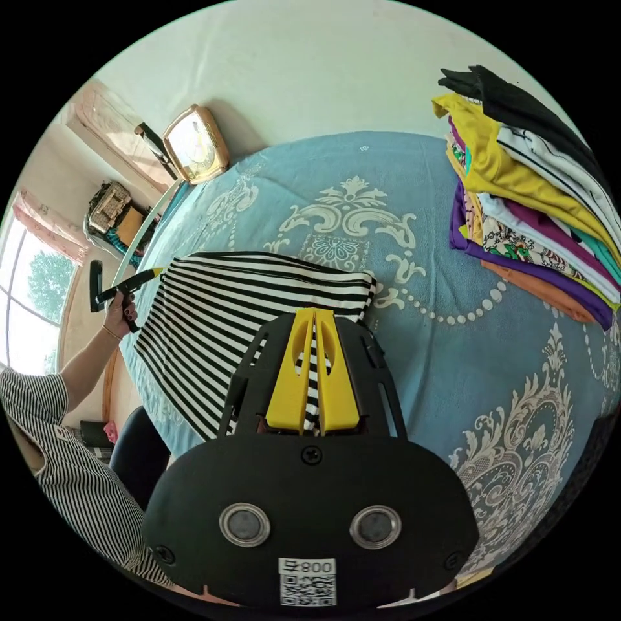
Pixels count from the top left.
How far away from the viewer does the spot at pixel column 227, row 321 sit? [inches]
13.6
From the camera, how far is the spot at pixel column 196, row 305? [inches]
15.7
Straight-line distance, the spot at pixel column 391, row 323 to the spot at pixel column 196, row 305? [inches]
17.0
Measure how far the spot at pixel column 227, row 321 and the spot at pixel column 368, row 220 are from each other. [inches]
13.5
